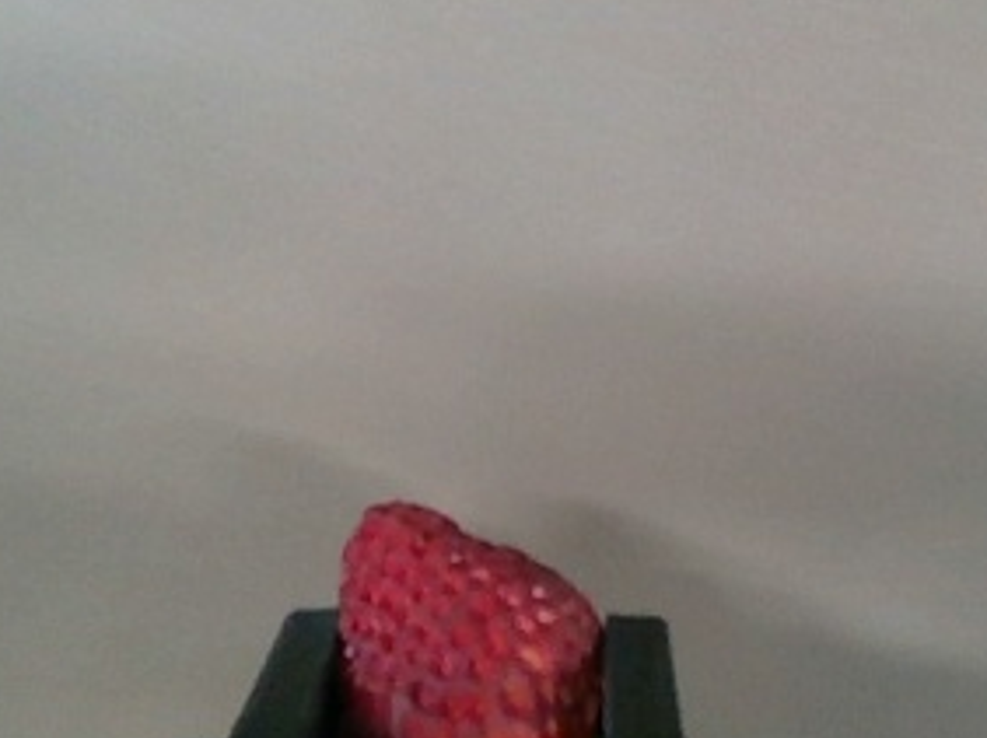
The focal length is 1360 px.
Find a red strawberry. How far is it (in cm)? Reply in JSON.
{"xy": [474, 645], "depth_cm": 14.2}
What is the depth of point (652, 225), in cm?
19.2
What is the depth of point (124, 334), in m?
0.20
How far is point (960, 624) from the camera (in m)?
0.19
